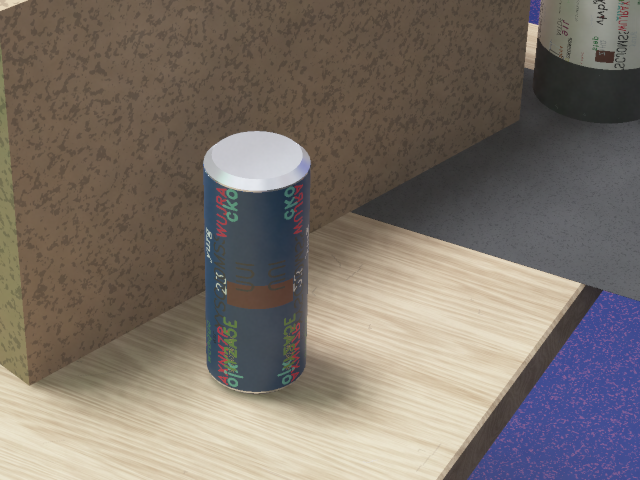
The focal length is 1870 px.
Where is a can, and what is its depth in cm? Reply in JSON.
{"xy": [256, 260], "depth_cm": 92.6}
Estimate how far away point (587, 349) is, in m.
2.02
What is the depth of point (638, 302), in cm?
209.6
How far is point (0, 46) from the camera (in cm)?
86.7
